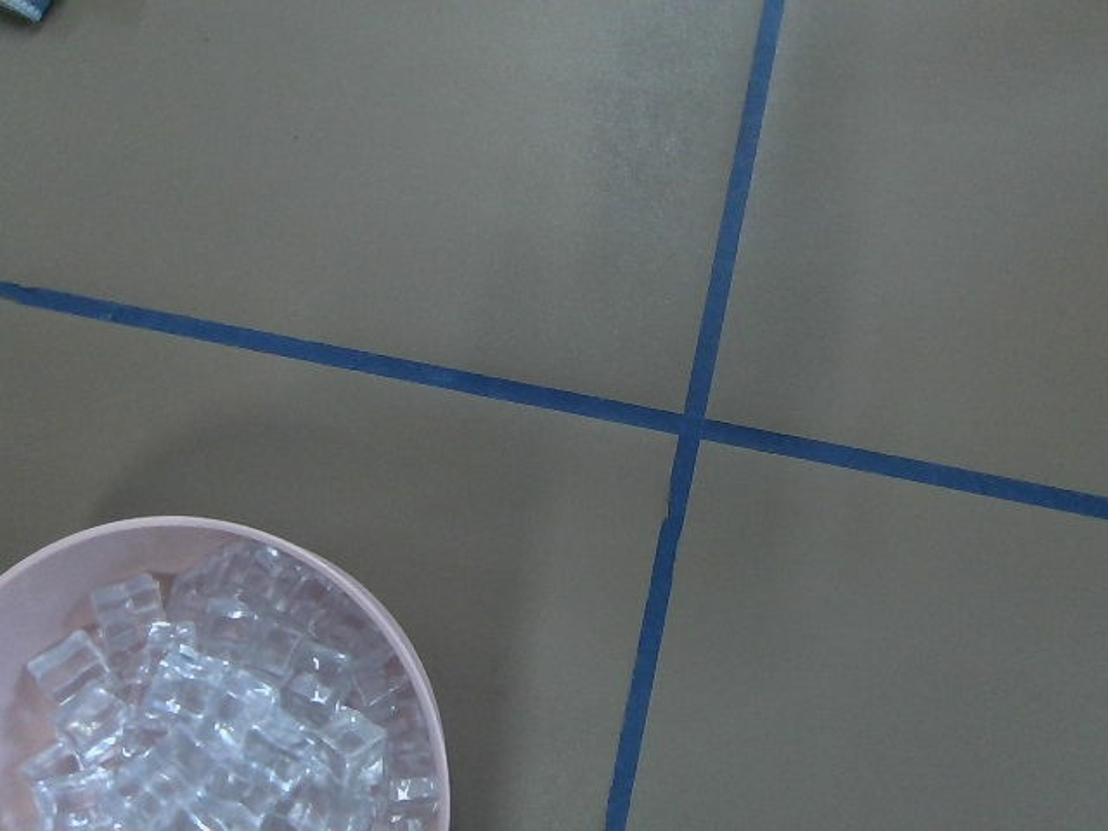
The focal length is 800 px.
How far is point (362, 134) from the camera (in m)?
0.398
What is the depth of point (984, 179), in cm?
38.5
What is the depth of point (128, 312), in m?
0.395
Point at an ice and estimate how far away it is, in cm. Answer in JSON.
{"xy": [71, 665], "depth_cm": 33.2}
